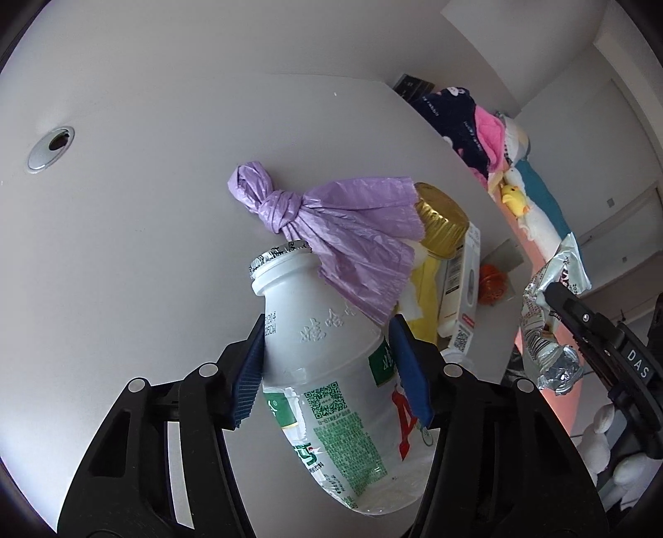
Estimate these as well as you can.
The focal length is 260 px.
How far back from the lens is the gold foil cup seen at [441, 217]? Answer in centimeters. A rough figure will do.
22

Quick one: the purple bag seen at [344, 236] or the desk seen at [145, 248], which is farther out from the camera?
purple bag

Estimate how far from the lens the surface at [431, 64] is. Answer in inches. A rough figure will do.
18

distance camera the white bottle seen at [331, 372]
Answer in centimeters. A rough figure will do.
8

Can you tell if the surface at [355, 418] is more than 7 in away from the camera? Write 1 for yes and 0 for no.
0

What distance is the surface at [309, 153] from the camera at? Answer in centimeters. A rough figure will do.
24

